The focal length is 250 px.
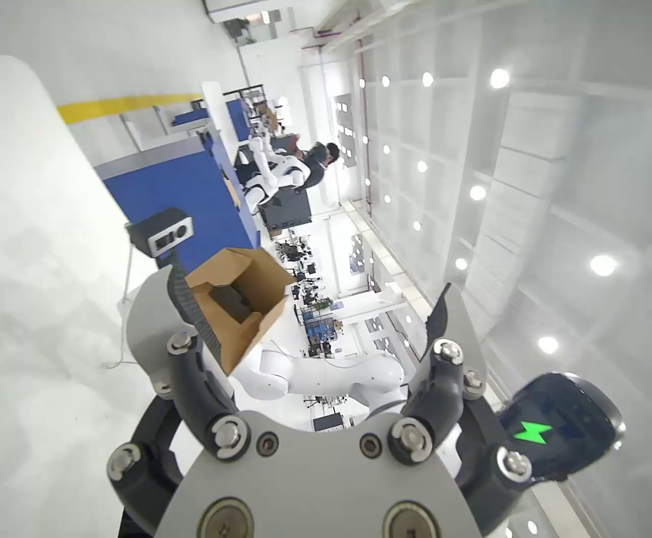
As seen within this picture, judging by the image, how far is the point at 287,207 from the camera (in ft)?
19.334

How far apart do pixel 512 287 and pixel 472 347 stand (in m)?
4.692

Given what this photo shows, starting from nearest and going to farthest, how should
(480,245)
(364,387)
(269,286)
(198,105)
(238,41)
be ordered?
(269,286), (364,387), (198,105), (480,245), (238,41)

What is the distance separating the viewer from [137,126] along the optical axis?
1.877 metres

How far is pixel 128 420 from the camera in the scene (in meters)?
0.409

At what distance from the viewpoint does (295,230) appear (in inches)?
263.38

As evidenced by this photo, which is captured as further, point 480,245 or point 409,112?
point 409,112

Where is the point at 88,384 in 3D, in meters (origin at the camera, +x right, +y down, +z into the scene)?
(-0.357, 0.169, 0.355)

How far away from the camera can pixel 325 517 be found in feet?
0.157

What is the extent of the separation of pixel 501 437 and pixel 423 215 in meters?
5.795

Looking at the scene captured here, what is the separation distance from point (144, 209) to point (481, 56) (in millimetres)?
4362

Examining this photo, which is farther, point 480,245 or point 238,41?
point 238,41

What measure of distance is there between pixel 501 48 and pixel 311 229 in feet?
16.139

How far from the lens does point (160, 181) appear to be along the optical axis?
972mm

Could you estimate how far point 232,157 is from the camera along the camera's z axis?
2017 millimetres

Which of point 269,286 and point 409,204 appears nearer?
point 269,286

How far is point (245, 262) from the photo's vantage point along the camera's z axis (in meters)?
0.196

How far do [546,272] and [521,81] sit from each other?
7.939 feet

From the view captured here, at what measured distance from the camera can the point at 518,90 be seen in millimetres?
2694

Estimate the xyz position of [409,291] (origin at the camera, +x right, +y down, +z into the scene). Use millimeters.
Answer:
(2362, 413, 6216)

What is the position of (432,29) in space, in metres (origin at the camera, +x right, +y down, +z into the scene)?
(1.810, -3.890, 3.545)

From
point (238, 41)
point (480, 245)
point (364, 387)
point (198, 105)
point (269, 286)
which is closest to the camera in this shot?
point (269, 286)

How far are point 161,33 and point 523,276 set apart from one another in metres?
5.851
